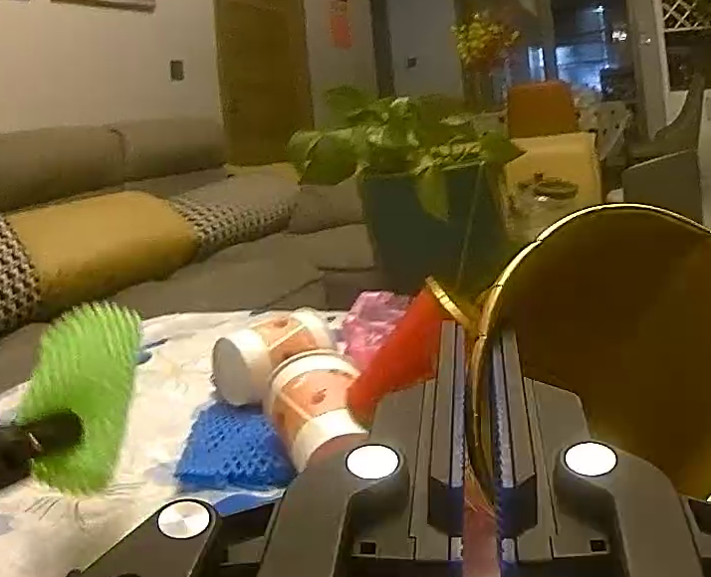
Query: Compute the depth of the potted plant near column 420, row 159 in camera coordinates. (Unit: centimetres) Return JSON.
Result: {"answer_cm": 69.7}
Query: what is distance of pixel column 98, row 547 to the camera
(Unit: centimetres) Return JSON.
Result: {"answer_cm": 31.6}
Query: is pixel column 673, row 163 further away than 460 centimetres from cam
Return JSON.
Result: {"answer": false}
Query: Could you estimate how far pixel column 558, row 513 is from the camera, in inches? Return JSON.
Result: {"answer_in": 3.0}
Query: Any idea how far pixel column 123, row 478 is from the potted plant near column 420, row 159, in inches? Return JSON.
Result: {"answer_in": 18.9}
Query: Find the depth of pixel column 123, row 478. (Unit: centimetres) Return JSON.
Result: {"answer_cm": 38.6}
